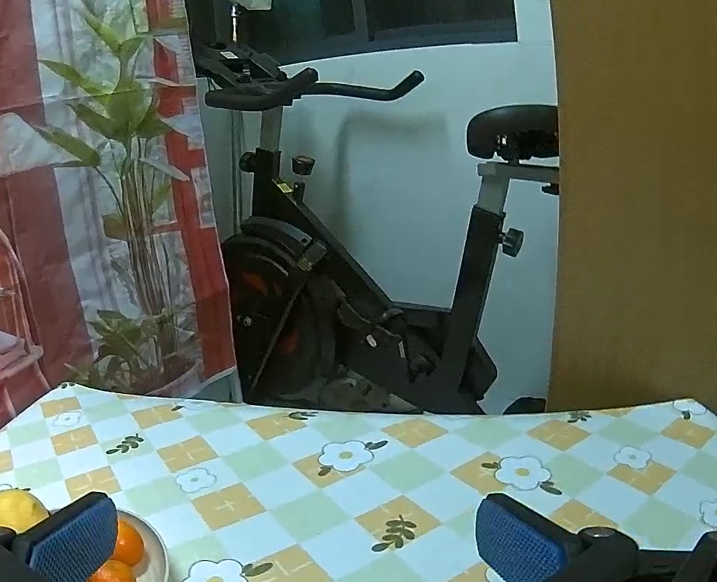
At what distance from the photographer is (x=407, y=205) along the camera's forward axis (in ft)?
4.89

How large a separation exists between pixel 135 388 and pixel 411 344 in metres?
0.63

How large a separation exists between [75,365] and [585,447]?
0.99m

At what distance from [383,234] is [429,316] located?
402 mm

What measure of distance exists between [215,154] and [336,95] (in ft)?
1.46

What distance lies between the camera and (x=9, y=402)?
95.6 centimetres

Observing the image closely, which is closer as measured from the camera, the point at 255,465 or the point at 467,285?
the point at 255,465

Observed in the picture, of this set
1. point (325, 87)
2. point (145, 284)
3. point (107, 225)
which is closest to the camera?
point (107, 225)

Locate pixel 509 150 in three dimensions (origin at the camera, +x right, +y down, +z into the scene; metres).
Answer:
(0.270, -0.253, 0.963)

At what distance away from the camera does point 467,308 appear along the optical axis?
3.745 feet

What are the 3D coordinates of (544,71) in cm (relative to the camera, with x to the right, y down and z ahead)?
(42.8, -50.4, 117.3)

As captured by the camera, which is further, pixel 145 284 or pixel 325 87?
pixel 325 87

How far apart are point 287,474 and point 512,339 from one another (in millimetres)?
987

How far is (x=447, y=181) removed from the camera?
1403mm

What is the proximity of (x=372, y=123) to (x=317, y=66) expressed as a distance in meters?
0.24

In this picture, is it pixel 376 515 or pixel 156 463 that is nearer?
pixel 376 515

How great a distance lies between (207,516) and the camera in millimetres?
474

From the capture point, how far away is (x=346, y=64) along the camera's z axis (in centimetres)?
145.9

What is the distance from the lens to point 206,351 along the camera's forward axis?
1.36m

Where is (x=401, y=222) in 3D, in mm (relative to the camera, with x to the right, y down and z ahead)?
(116, -185, 1518)

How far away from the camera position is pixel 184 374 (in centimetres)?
131.2

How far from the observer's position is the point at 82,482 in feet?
1.71

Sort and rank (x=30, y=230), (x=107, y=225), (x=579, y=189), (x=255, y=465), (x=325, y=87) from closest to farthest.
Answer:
(x=255, y=465) < (x=579, y=189) < (x=30, y=230) < (x=107, y=225) < (x=325, y=87)
